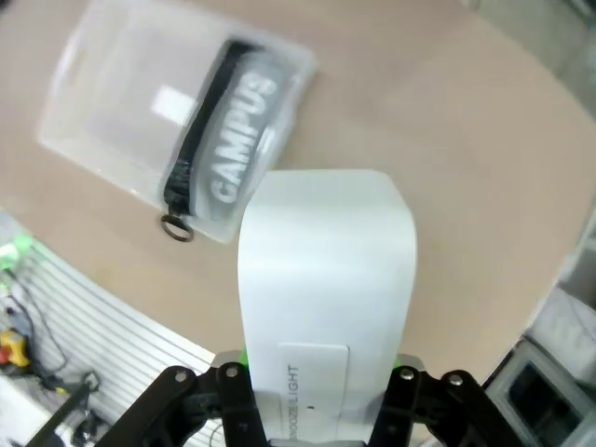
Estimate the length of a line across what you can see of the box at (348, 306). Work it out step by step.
Real size ≈ 4.8 cm
Endpoints: (240, 306), (408, 306)
Apparent size = 408 − 240 = 168 px
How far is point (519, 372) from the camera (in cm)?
123.0
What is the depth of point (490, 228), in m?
0.398
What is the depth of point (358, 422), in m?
0.111
